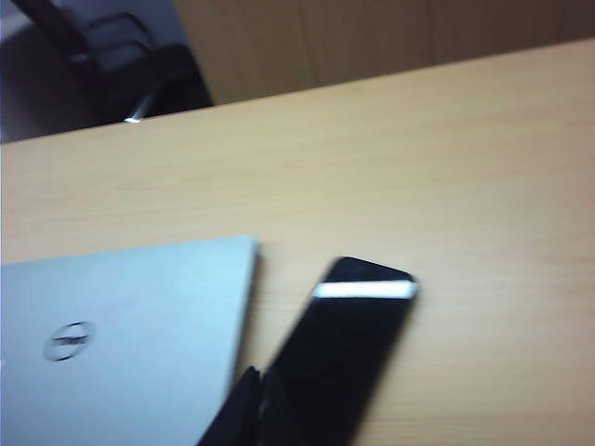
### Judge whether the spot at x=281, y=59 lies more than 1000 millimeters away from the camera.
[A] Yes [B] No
[A] Yes

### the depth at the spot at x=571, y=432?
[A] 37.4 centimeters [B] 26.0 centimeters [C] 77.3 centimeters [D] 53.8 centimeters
[B] 26.0 centimeters

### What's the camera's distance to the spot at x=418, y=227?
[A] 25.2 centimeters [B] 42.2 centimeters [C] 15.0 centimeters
[B] 42.2 centimeters

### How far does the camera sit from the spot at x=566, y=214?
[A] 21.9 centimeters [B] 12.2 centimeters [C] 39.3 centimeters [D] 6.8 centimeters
[C] 39.3 centimeters

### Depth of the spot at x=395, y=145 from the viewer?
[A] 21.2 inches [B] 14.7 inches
[A] 21.2 inches

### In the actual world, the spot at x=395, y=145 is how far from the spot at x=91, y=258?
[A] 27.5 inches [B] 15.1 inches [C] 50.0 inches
[B] 15.1 inches

